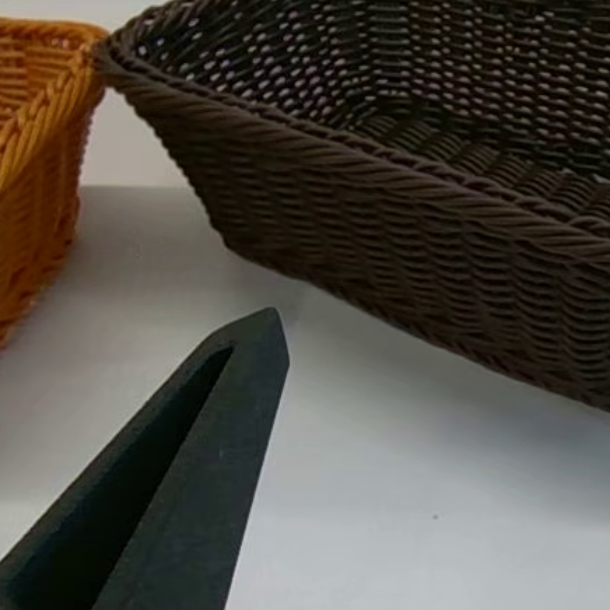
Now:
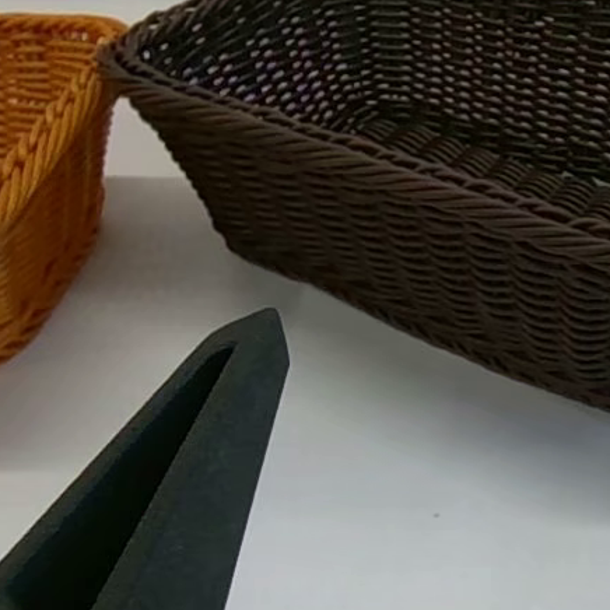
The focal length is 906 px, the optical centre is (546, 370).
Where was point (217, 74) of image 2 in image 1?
[214, 70]
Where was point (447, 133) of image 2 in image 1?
[446, 129]
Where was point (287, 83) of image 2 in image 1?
[285, 78]
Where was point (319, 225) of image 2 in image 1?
[317, 224]
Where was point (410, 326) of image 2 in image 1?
[409, 325]
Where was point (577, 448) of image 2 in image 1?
[576, 448]
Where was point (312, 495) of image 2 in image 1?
[310, 496]
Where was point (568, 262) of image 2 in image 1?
[568, 261]
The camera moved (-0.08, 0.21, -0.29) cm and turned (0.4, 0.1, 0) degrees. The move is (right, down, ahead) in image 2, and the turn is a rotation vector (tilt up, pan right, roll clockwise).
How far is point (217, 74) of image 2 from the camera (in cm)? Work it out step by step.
In image 1: (214, 70)
Lens distortion: small
With the camera's turn undone = (214, 70) rotated by (-0.4, -0.1, 0) degrees = (213, 77)
Parallax in x = 213 − 217 = -4 px, too small to triangulate
Depth ≈ 42.5 cm
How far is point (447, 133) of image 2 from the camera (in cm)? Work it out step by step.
In image 1: (446, 129)
Lens distortion: small
With the camera's turn undone = (446, 129) rotated by (-0.4, -0.1, 0) degrees = (445, 136)
Parallax in y = 136 − 133 = 3 px, too small to triangulate
Depth ≈ 50.0 cm
